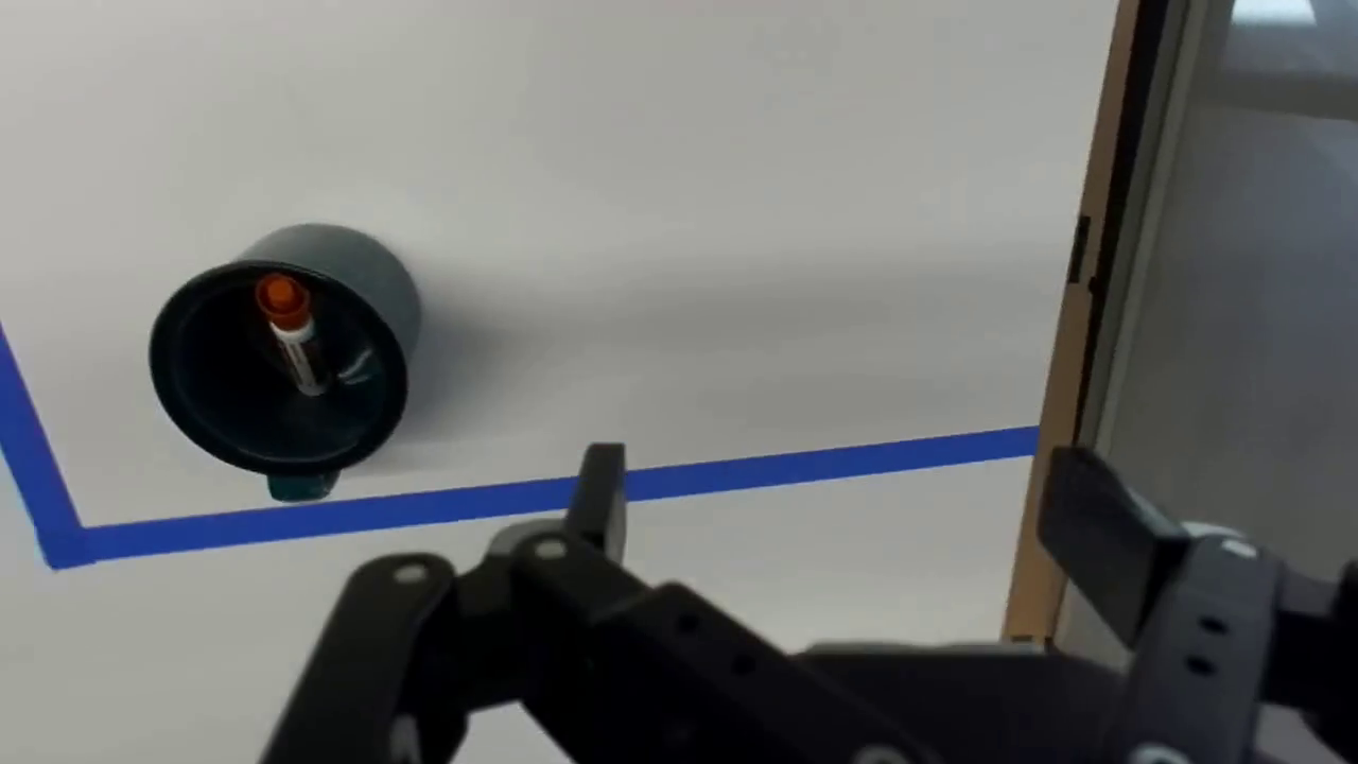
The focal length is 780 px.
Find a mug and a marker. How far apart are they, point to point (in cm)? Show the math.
Mug: at (366, 272), depth ≈ 36.6 cm
Marker: at (298, 340), depth ≈ 34.5 cm
Offset across the image ≈ 4.0 cm
Depth offset = 36.6 - 34.5 = 2.1 cm
Distance = √(offset across the image² + depth offset²) = √(4.0² + 2.1²) = 4.5 cm
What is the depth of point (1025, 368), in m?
0.524
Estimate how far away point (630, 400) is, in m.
0.481
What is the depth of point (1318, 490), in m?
1.186
